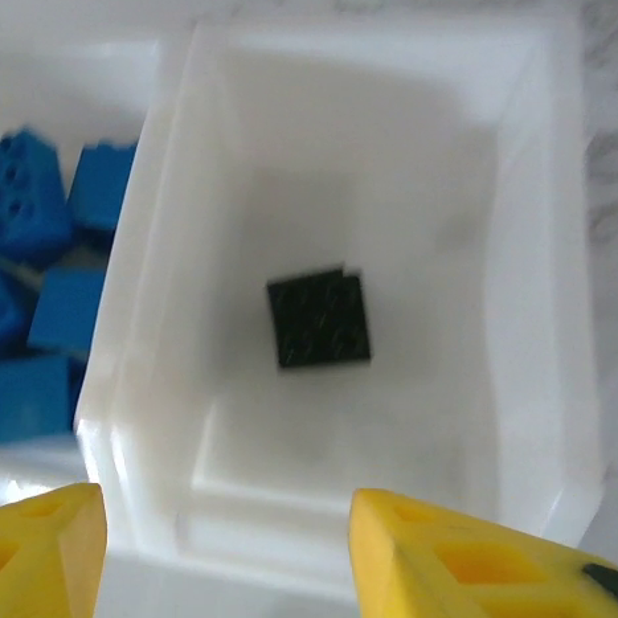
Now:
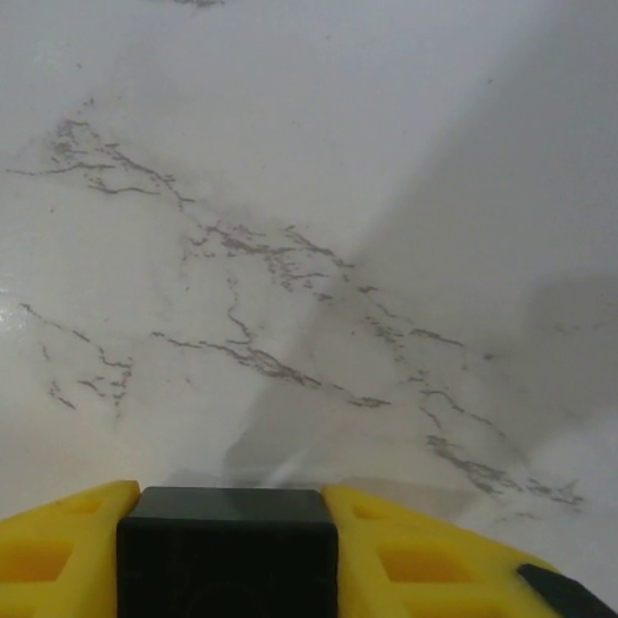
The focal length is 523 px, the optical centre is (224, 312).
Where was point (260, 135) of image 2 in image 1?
out of view
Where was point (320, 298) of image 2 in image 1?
out of view
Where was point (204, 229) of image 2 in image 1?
out of view
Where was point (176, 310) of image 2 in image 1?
out of view
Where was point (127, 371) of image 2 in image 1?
out of view
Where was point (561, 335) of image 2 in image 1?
out of view
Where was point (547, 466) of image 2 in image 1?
out of view
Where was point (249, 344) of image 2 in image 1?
out of view
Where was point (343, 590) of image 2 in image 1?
on the gripper
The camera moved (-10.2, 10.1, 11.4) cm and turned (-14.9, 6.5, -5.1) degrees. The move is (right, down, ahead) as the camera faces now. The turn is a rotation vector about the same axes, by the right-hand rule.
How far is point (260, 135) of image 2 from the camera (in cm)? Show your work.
Same point in image 1: out of view, so can't triangulate
Estimated depth ≈ 10.5 cm
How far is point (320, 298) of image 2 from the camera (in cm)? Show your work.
Same point in image 1: out of view, so can't triangulate
Estimated depth ≈ 10.2 cm
